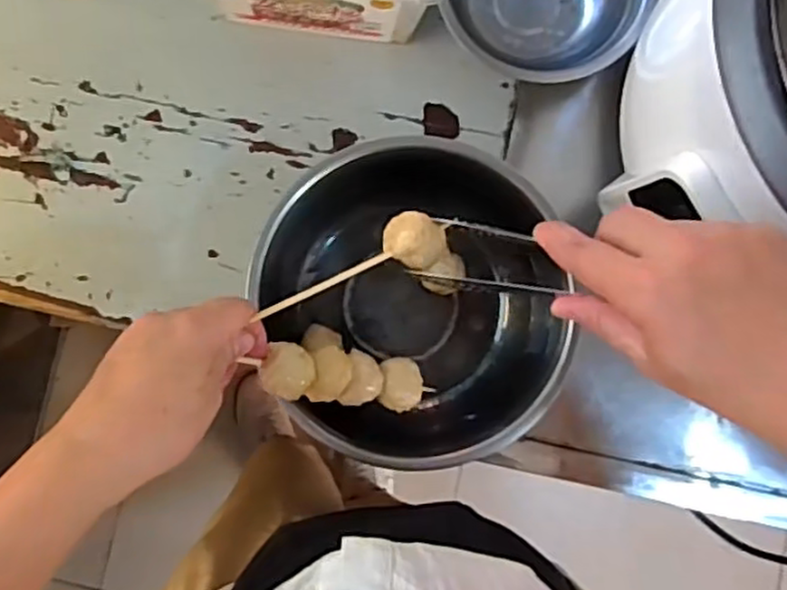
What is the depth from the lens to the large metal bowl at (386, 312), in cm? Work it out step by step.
Edges: (411, 137), (411, 471)
Actual size across the line of sight: about 24.5 cm
Apparent size = 471 - 137 = 334 px
Focal length: about 710 px
Distance from the camera = focal length * actual size / apparent size = 710 * 24.5 / 334 = 52.1 cm
